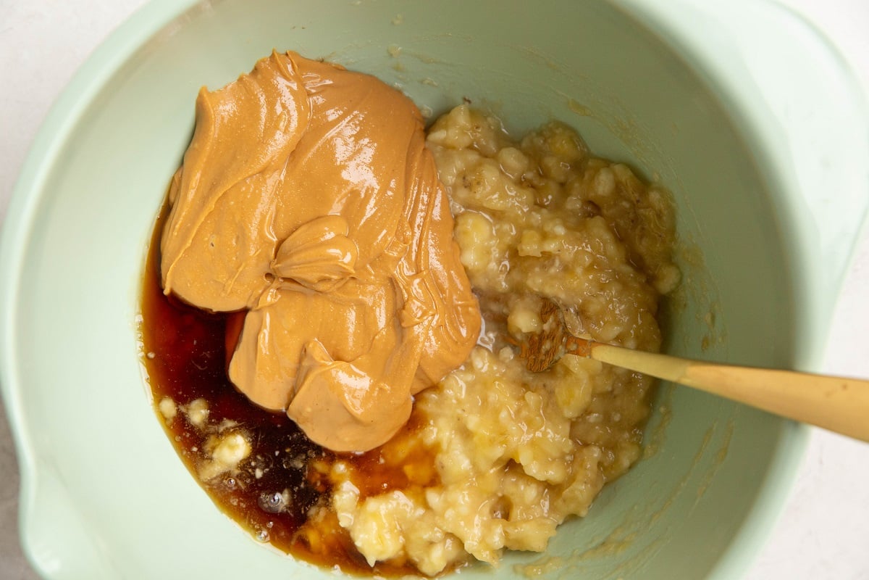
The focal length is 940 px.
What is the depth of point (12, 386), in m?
0.242
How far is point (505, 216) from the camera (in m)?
0.291
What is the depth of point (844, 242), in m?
0.232
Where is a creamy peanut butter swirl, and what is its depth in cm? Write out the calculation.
Pixel: (321, 247)
Edges: (258, 62), (387, 438)
Apparent size = sqrt((387 - 258)^2 + (438 - 62)^2) = 398 px
True size ≈ 12.0 cm
Depth = focal length * true size / apparent size = 940 * 12.0 / 398 = 28.3 cm
